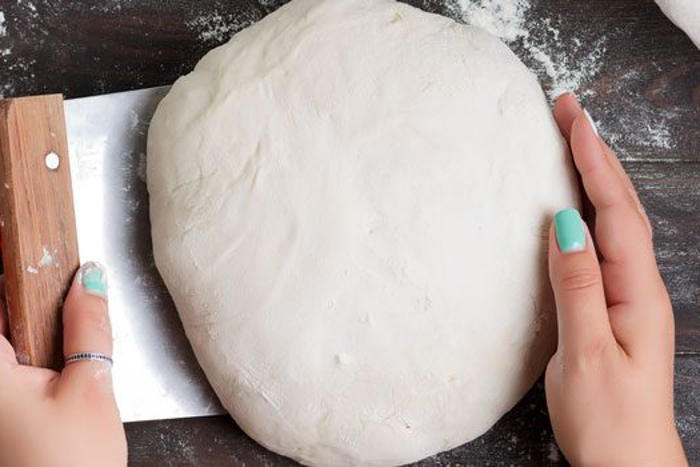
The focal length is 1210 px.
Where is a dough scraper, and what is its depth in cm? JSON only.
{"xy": [99, 223], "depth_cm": 53.2}
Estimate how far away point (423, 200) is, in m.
0.486
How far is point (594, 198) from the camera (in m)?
0.507
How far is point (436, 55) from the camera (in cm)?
50.1
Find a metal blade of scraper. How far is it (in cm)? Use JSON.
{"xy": [130, 258], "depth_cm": 53.4}
